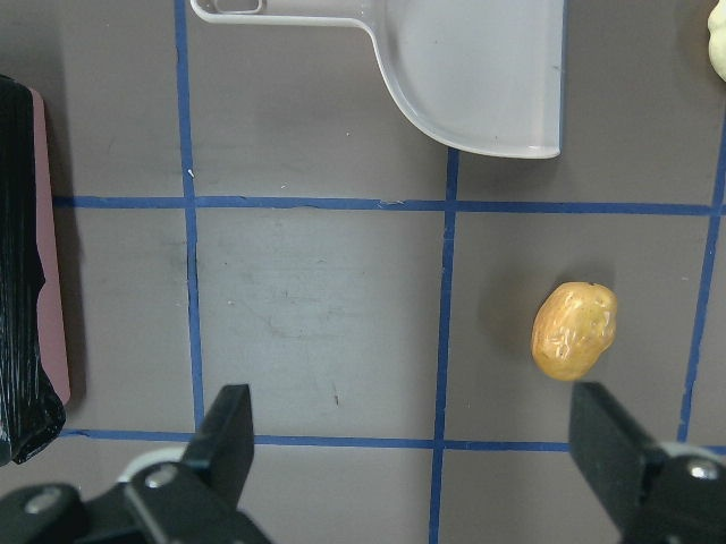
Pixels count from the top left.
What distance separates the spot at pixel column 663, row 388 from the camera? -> Approximately 50.8 cm.
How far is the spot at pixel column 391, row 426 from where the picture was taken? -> The spot at pixel column 391, row 426 sits about 52.3 cm away.
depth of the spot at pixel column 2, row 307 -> The depth is 40.1 cm.
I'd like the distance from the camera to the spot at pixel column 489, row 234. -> About 48.5 cm.
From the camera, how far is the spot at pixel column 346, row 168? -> Approximately 47.6 cm.
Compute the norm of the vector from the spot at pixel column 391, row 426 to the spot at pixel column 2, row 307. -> Straight line: 34.7 cm.
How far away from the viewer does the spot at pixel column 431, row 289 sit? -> Approximately 49.6 cm.
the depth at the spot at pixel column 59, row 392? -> 49.0 cm, roughly.
